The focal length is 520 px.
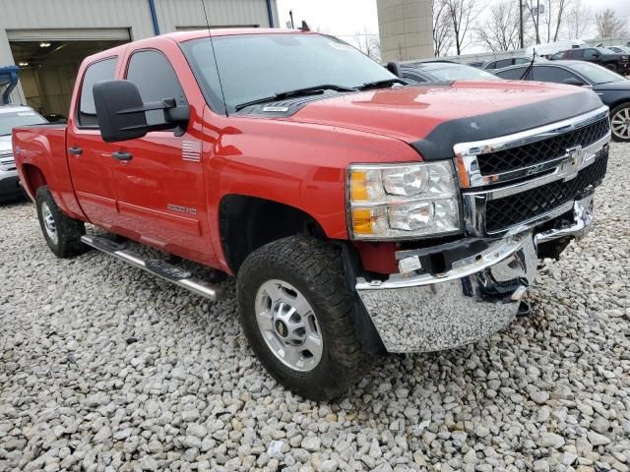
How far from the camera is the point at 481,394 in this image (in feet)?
8.45

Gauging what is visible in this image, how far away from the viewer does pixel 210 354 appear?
3182 mm

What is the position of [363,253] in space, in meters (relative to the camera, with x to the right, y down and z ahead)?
(0.21, 0.07, 2.22)

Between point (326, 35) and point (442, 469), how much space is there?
3.04 metres

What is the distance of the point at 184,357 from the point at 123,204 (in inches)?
48.8

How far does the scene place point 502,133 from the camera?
2078mm

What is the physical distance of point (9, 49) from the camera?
47.7 feet

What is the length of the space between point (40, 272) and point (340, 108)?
3.89 meters

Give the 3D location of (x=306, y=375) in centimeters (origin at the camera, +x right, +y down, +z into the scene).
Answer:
(-4, 68, 255)

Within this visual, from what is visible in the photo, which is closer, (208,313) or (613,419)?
(613,419)

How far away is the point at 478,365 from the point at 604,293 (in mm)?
1302

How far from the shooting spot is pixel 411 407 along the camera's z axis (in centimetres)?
253

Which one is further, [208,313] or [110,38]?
[110,38]

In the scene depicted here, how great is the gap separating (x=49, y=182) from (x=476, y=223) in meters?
4.26

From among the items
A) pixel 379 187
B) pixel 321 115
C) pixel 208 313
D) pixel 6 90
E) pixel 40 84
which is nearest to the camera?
pixel 379 187

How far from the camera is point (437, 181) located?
6.56ft

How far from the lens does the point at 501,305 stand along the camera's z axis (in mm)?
2199

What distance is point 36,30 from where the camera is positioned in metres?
14.9

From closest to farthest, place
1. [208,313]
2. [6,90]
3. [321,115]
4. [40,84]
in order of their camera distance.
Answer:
1. [321,115]
2. [208,313]
3. [6,90]
4. [40,84]

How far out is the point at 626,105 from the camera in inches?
337

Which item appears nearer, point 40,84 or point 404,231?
point 404,231

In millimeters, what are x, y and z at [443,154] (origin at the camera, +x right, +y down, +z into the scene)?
(488, -309, 1987)

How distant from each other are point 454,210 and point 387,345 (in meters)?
0.63
